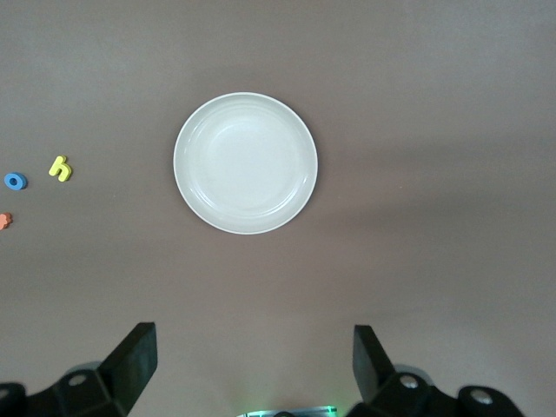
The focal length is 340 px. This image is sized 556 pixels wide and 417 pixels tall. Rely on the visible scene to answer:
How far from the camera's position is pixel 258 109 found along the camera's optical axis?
17.82 inches

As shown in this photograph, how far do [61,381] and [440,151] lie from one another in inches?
19.86

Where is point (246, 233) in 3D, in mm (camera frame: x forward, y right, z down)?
(497, -50, 34)

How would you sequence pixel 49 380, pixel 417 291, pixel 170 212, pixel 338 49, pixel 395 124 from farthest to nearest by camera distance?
pixel 49 380
pixel 417 291
pixel 170 212
pixel 395 124
pixel 338 49

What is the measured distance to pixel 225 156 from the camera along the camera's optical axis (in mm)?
478

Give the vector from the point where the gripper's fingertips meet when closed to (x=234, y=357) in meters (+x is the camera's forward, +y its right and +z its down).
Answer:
(0.433, -0.070, 0.203)

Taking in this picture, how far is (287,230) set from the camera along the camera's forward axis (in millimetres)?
520

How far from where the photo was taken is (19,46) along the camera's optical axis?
16.96 inches

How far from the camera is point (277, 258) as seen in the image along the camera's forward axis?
0.535 metres

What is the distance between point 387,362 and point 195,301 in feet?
1.595

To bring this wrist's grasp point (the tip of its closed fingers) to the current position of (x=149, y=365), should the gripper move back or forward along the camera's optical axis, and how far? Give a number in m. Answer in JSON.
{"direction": "back", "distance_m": 0.021}

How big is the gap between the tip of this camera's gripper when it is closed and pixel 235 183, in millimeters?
345

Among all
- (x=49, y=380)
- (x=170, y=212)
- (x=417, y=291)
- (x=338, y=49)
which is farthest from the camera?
(x=49, y=380)

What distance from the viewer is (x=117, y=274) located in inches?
21.23

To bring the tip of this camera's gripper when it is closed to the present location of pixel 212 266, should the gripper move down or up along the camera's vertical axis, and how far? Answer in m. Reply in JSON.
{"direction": "down", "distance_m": 0.030}

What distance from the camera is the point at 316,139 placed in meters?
0.476

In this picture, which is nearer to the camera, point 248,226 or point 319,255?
point 248,226

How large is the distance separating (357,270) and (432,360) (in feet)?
0.789

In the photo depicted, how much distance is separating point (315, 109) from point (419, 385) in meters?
0.409

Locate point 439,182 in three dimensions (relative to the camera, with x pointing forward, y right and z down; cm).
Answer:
(50.0, 23.7, -4.0)

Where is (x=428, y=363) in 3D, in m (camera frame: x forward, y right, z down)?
(0.608, 0.271, 0.280)

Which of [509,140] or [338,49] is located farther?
[509,140]

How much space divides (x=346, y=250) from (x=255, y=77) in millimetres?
290

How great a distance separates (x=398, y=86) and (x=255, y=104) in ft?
0.640

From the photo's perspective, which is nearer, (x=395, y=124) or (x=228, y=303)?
(x=395, y=124)

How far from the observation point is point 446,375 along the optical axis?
61.8 centimetres

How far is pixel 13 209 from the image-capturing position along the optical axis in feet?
1.642
